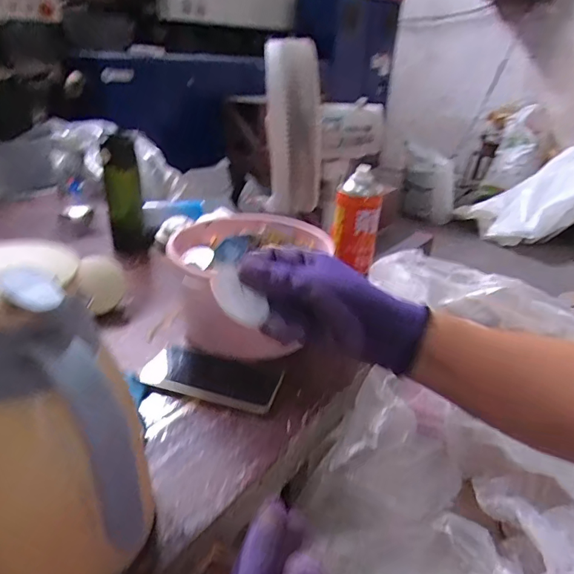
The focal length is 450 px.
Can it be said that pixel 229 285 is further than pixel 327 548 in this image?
No

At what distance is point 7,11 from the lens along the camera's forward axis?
1.895 m

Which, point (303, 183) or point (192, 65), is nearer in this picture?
point (303, 183)

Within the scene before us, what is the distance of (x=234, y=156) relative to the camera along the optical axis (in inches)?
107.25

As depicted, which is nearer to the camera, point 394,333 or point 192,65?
point 394,333

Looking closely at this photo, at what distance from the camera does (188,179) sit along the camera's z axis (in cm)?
263.5

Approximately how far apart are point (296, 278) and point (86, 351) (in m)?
0.157

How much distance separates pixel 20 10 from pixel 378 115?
1.813 m

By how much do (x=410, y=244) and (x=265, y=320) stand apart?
7.897 ft

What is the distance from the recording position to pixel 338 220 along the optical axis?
0.663 metres

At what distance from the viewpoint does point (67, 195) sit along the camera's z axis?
1.082 m

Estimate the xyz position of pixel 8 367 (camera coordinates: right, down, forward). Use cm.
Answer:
(-15.7, 4.5, 25.3)

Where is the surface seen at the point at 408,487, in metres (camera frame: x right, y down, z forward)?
(0.140, 0.232, 0.518)

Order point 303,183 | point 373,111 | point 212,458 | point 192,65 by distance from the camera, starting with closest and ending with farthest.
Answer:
point 212,458
point 373,111
point 303,183
point 192,65

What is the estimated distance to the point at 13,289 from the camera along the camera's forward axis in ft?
0.794

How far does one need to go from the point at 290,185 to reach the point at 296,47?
0.327m

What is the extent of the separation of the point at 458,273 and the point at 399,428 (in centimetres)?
109.2

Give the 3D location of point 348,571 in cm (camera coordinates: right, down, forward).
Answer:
(6.7, 31.1, 49.1)

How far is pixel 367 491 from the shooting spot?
49.5cm

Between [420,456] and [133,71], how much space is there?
2308 millimetres

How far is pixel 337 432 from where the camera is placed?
0.589m

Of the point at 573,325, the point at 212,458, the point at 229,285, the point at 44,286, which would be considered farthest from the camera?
the point at 573,325

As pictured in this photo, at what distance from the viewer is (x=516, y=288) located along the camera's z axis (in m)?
1.352
